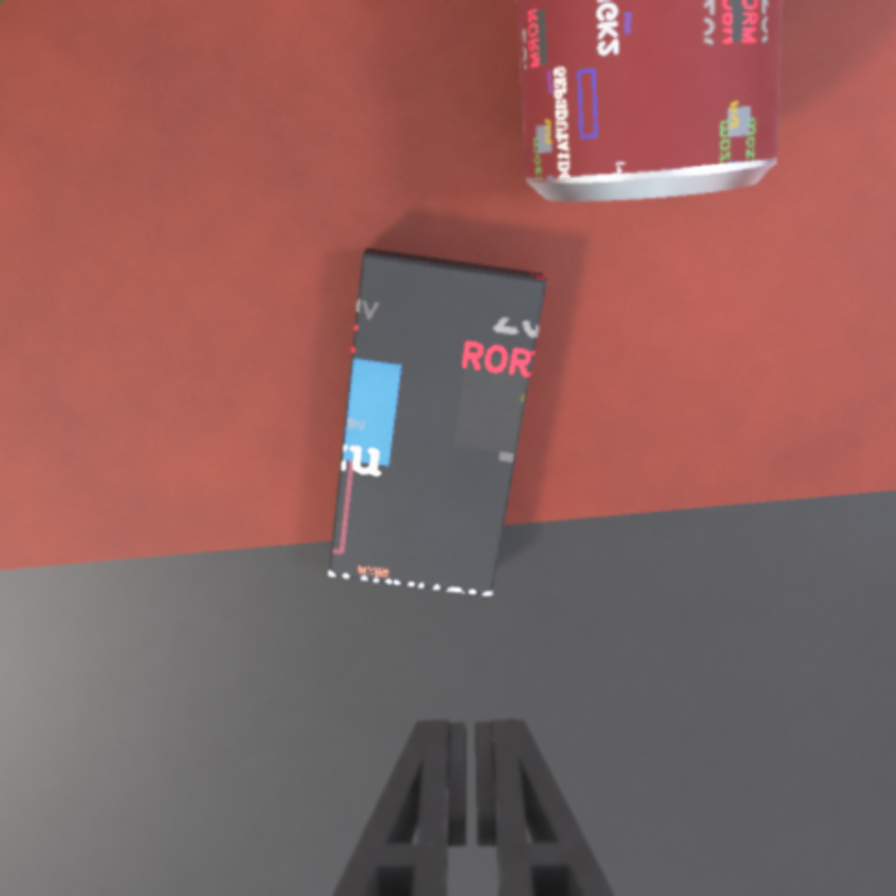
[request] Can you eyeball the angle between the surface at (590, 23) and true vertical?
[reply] Approx. 57 degrees.
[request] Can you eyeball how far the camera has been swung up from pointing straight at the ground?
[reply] Approx. 19 degrees.
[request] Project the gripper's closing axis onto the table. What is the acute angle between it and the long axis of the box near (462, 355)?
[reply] Approx. 81 degrees.
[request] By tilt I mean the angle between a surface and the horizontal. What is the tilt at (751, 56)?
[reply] Approx. 35 degrees.
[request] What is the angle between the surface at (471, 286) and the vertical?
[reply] Approx. 90 degrees.
